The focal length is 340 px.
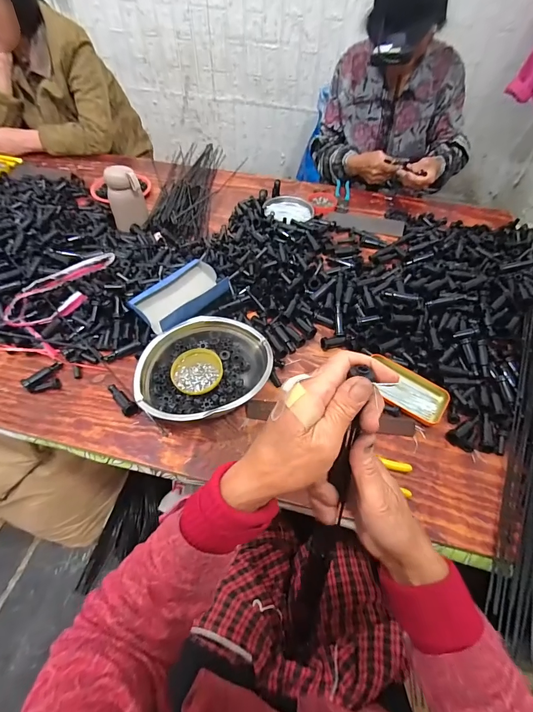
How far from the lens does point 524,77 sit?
1.169 metres

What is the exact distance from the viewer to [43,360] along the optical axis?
23.74 inches

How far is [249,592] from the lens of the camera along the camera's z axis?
565 millimetres

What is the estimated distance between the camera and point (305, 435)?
0.767 ft

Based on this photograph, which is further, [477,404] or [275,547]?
[275,547]

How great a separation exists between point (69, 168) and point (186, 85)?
1.061m

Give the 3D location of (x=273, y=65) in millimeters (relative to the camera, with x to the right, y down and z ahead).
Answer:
(32, -1381, 1594)

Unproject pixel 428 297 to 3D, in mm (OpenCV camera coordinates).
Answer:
(313, -113, 647)

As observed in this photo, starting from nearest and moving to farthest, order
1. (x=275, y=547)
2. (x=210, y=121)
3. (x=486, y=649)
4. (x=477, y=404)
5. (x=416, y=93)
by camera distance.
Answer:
(x=486, y=649), (x=477, y=404), (x=275, y=547), (x=416, y=93), (x=210, y=121)

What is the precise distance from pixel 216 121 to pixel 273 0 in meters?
0.560

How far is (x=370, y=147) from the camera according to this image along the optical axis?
113.5 centimetres

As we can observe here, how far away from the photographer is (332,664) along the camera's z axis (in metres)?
0.477

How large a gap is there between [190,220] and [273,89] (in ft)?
4.192

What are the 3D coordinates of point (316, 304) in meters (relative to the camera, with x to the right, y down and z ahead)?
(0.103, -0.106, 0.683)

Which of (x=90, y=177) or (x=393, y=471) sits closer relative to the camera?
(x=393, y=471)

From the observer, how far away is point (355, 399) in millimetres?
246

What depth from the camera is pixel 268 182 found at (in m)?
1.058

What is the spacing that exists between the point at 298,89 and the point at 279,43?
0.189 meters

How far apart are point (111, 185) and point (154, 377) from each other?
0.500 metres

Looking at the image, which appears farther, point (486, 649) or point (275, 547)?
point (275, 547)

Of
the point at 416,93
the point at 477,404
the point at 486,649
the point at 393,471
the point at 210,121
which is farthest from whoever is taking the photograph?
the point at 210,121

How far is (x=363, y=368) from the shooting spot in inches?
9.97

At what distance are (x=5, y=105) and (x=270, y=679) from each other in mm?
1644
